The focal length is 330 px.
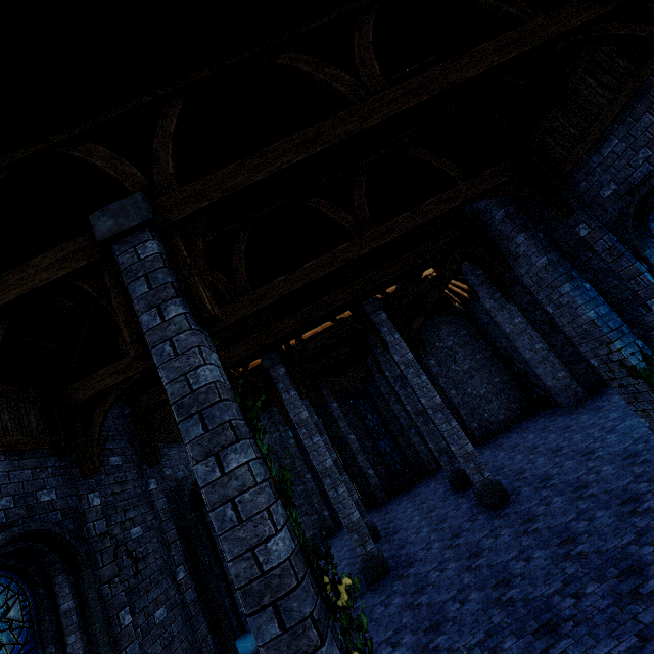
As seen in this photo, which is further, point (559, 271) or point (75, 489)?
point (559, 271)

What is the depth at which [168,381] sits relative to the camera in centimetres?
308

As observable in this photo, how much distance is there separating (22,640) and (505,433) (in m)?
17.9

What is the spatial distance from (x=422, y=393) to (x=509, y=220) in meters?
5.55

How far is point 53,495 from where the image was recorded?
17.4ft

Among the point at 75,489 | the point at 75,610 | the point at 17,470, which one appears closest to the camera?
the point at 75,610

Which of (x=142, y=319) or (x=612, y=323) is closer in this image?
(x=142, y=319)

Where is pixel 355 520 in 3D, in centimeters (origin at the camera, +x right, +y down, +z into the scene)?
(81, 560, 945)

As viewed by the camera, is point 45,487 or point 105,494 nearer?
point 45,487

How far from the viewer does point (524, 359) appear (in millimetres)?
16344

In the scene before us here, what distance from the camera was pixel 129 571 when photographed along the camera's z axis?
5902 mm

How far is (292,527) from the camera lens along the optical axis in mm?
3066

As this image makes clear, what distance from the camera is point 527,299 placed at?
16172mm

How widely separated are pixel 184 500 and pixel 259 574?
274 inches

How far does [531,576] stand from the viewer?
588 cm

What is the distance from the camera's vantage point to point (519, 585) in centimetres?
585

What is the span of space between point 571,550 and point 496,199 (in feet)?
25.1

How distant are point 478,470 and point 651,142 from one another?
27.8ft

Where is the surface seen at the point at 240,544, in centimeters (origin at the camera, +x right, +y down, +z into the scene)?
(-68, 172, 259)

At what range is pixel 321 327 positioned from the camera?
16422 mm

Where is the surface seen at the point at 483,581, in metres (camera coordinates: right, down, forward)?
(3.10, 5.05, 6.47)

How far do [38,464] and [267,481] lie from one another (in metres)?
4.85

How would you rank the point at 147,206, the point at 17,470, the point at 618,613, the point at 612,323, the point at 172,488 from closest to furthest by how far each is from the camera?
the point at 147,206
the point at 618,613
the point at 17,470
the point at 612,323
the point at 172,488
